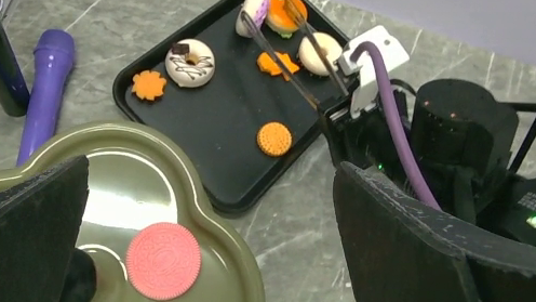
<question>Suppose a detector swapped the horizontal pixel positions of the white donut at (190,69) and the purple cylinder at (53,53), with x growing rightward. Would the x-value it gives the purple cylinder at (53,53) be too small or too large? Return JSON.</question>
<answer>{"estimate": "too large"}</answer>
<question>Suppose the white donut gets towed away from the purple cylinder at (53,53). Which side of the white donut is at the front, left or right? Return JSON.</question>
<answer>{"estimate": "right"}</answer>
